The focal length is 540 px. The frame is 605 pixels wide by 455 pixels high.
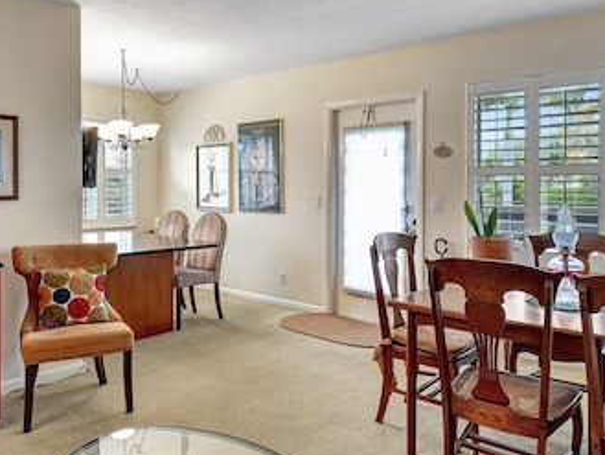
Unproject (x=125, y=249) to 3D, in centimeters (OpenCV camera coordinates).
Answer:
(-147, 17, 441)

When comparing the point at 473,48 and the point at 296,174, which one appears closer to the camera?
the point at 473,48

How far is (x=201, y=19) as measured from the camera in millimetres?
3750

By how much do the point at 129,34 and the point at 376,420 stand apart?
3.27 meters

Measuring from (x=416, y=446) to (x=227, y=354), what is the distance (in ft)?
5.84

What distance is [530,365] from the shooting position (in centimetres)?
394

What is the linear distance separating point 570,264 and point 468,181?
4.80 feet

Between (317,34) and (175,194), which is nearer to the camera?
(317,34)

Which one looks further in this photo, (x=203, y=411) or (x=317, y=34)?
(x=317, y=34)

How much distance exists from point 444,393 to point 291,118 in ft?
12.4

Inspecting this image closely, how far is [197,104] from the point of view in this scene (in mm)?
6318

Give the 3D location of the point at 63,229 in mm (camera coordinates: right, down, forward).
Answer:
(-1610, 6, 3552)

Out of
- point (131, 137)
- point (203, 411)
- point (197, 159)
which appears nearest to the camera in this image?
point (203, 411)

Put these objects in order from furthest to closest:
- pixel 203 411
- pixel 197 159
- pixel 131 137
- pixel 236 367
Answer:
pixel 197 159, pixel 131 137, pixel 236 367, pixel 203 411

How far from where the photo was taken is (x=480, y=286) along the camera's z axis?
200 centimetres

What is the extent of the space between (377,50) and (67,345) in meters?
3.47

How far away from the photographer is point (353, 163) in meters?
5.18

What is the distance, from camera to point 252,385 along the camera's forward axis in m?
3.51

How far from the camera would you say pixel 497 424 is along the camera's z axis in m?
2.12

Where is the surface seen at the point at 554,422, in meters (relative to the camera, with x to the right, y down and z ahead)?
(0.93, 0.71, 2.10)

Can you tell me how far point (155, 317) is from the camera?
459 cm

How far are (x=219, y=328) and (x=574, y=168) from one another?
3104 mm

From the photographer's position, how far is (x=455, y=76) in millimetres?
4365
